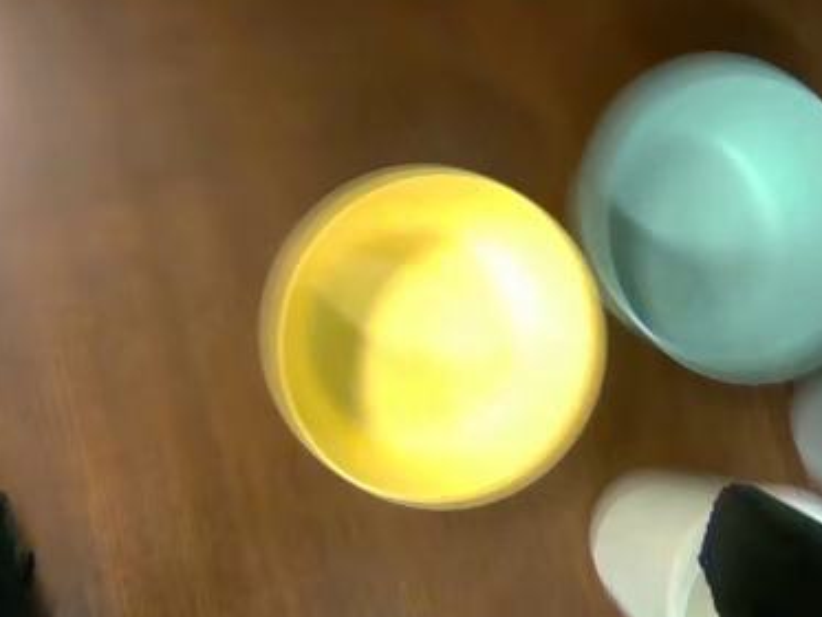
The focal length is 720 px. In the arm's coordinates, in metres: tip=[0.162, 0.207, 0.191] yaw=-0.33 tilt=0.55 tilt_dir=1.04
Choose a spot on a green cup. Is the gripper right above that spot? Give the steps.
Green cup: pixel (730, 199)
Going straight down, the gripper lands at: (310, 400)
Offset right in the image ≈ 0.189 m
Offset up in the image ≈ 0.090 m
Image right, in the arm's axes = (cos(yaw), sin(yaw)) = (cos(-0.33), sin(-0.33)) = (0.946, -0.324)
Image up, in the arm's axes = (-sin(yaw), cos(yaw)) = (0.324, 0.946)
Move = offset right × image right + offset up × image up = 0.189 × (0.946, -0.324) + 0.090 × (0.324, 0.946) = (0.208, 0.024) m
New position = tip + move = (0.162, 0.207) + (0.208, 0.024) = (0.370, 0.231) m
Length of the move = √(0.208² + 0.024²) = 0.209 m
Lined up (within 0.02 m)? 0.209 ≥ 0.02, so no
